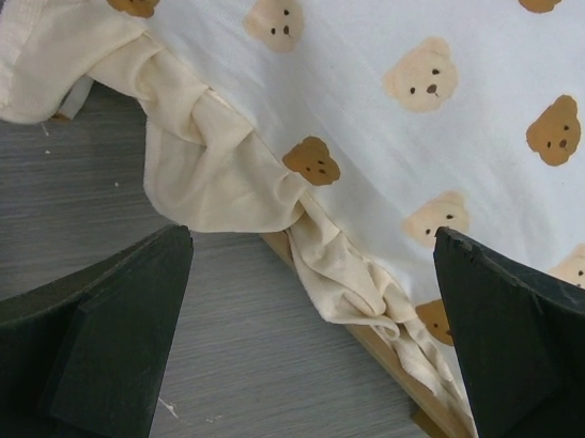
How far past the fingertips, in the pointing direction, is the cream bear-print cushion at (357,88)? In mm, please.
90 mm
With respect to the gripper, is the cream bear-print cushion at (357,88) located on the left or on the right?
Right
